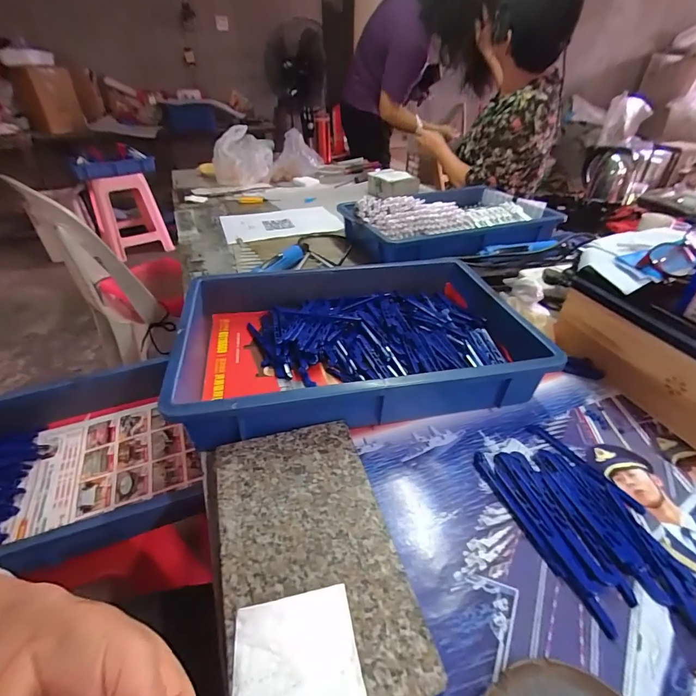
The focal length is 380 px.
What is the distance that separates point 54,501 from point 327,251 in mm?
652

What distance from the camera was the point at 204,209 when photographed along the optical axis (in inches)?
42.71

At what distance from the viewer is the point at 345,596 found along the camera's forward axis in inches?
10.34

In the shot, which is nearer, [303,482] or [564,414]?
[303,482]

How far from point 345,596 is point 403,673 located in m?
0.06

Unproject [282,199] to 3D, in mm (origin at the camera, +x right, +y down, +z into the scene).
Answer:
(-205, -468, 1183)

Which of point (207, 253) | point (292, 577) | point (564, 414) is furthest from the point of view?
point (207, 253)

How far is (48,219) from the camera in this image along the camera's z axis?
83.6 cm

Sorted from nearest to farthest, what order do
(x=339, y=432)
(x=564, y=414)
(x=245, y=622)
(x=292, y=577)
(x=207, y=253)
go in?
(x=245, y=622), (x=292, y=577), (x=339, y=432), (x=564, y=414), (x=207, y=253)

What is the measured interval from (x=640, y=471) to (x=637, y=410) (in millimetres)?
106

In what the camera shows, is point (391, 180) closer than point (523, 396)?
No

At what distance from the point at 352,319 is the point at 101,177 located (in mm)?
2501

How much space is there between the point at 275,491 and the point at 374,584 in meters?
0.11

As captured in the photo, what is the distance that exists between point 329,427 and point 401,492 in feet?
0.32

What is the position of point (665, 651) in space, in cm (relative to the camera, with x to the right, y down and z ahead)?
(22.7, 21.7, 26.8)

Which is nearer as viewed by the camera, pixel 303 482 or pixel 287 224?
pixel 303 482

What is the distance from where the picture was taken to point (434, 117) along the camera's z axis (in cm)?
184.0

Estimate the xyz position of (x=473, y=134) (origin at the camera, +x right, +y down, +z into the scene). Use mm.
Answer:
(400, -682, 1196)

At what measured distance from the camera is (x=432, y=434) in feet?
1.39

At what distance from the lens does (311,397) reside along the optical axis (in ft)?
1.19

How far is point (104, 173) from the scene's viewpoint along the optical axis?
7.437ft

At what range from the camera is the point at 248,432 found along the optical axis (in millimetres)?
376

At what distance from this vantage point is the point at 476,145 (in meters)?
1.19
